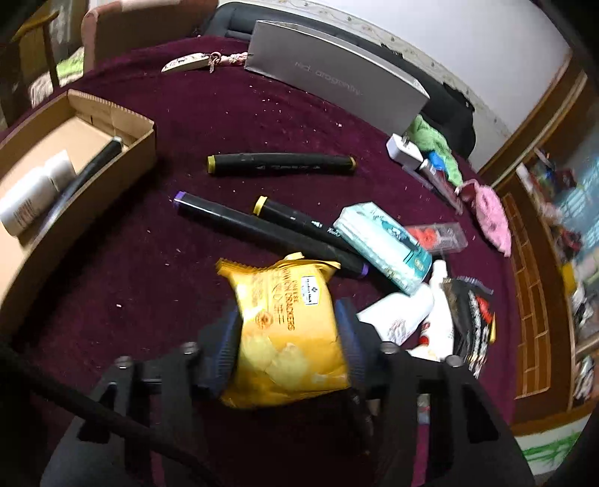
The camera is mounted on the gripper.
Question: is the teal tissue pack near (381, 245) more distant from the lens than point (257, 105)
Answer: no

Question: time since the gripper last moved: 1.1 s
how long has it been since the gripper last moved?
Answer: it's been 1.1 s since the gripper last moved.

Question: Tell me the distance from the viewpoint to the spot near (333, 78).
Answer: around 10.5 inches

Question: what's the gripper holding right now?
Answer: a yellow packet of crackers

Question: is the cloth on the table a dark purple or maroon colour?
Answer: yes, it is

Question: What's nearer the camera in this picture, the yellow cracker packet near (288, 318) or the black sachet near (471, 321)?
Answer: the yellow cracker packet

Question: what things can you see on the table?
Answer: there's a yellow cracker packet, some black markers, a teal and white pack, white tubes, a black sachet, a long grey box, an open cardboard box with a white bottle in it, and a pink item.

